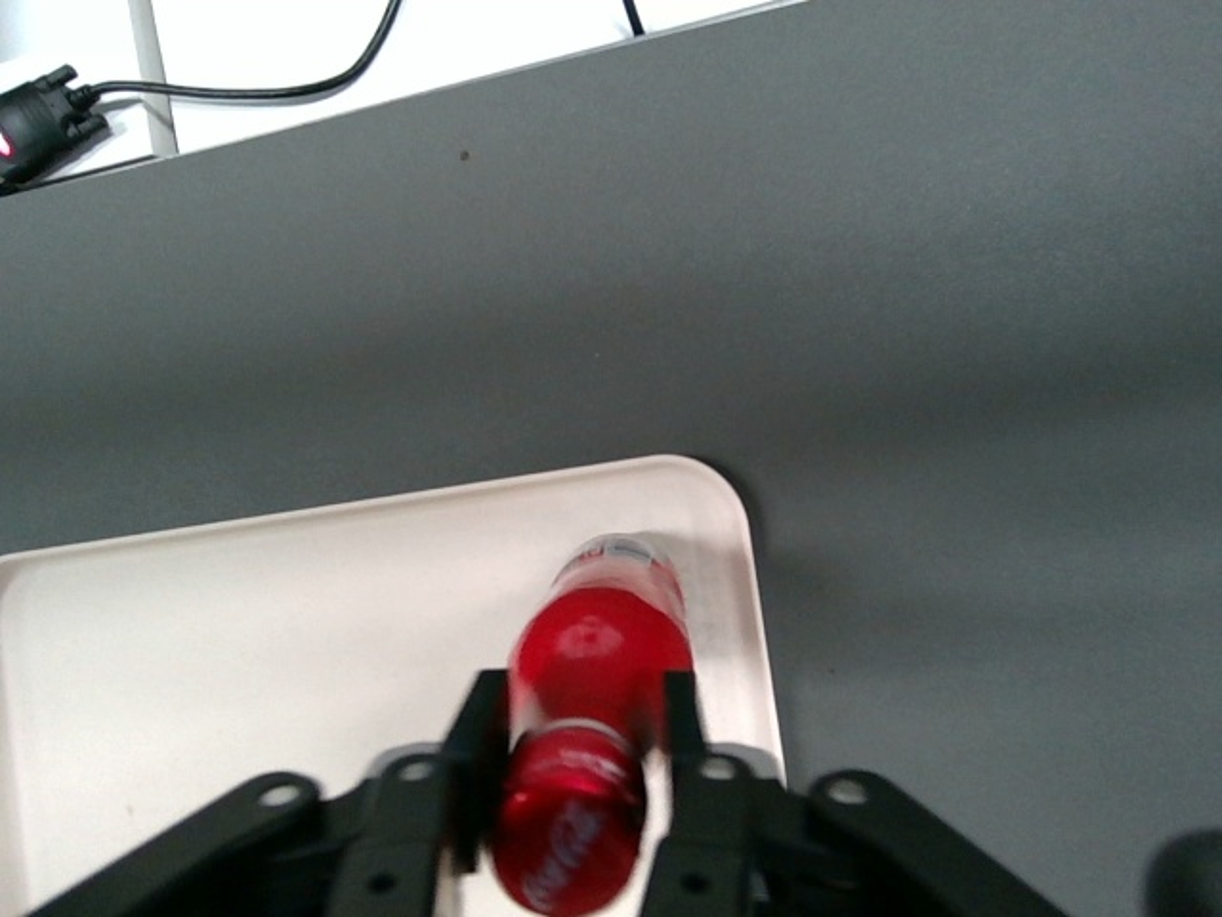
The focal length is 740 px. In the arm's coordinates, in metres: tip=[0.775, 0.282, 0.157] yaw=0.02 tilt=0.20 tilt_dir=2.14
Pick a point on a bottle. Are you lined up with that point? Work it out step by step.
Bottle: at (600, 660)
Going straight down, the gripper lands at: (573, 712)
Offset right in the picture ≈ 0.006 m
Offset up in the picture ≈ 0.012 m
Picture right, in the arm's axes = (cos(yaw), sin(yaw)) = (cos(0.02), sin(0.02)) = (1.000, 0.020)
Picture up, in the arm's axes = (-sin(yaw), cos(yaw)) = (-0.020, 1.000)
Move = offset right × picture right + offset up × picture up = 0.006 × (1.000, 0.020) + 0.012 × (-0.020, 1.000) = (0.006, 0.012) m
New position = tip + move = (0.775, 0.282) + (0.006, 0.012) = (0.781, 0.294) m
Length of the move = √(0.006² + 0.012²) = 0.013 m
Lined up (within 0.02 m)? 0.013 < 0.02, so yes
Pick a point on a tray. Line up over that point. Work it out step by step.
Tray: at (249, 633)
Going straight down, the gripper lands at: (573, 712)
Offset right in the picture ≈ -0.179 m
Offset up in the picture ≈ -0.015 m (measured parallel to the ground, though from here the point appears above the landing spot)
Picture right, in the arm's axes = (cos(yaw), sin(yaw)) = (cos(0.02), sin(0.02)) = (1.000, 0.020)
Picture up, in the arm's axes = (-sin(yaw), cos(yaw)) = (-0.020, 1.000)
Move = offset right × picture right + offset up × picture up = -0.179 × (1.000, 0.020) + (-0.015) × (-0.020, 1.000) = (-0.179, -0.019) m
New position = tip + move = (0.775, 0.282) + (-0.179, -0.019) = (0.596, 0.263) m
Length of the move = √((-0.179)² + (-0.019)²) = 0.180 m
Already lined up (within 0.02 m)? 0.180 ≥ 0.02, so no
